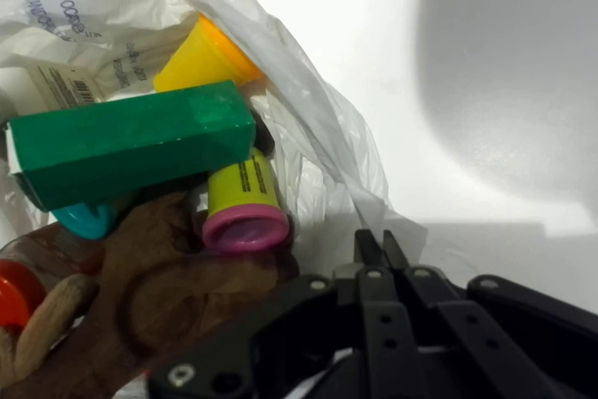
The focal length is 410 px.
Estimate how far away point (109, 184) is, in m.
0.203
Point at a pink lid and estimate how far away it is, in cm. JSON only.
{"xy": [243, 210], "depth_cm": 22.3}
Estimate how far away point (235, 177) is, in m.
0.237
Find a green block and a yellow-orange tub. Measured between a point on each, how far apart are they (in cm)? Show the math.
Green block: pixel (133, 142), depth ≈ 19.4 cm
Yellow-orange tub: pixel (205, 59), depth ≈ 22.4 cm
Offset across the image ≈ 5.7 cm
Depth offset = 22.4 - 19.4 = 3.0 cm
Straight-line distance = sqrt(offset across the image^2 + depth offset^2) = sqrt(5.7^2 + 3.0^2) = 6.4 cm
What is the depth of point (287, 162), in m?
0.266
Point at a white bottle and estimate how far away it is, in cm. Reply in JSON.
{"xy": [6, 94], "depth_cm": 18.9}
